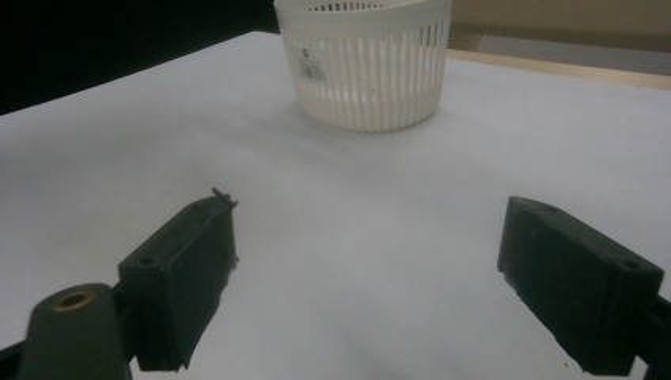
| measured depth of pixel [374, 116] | 28.7 centimeters |
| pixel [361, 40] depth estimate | 25.4 centimeters |
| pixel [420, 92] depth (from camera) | 28.4 centimeters |
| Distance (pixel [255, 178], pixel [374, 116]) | 11.0 centimeters |
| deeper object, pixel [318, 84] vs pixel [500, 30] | pixel [500, 30] |
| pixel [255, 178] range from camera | 26.5 centimeters |
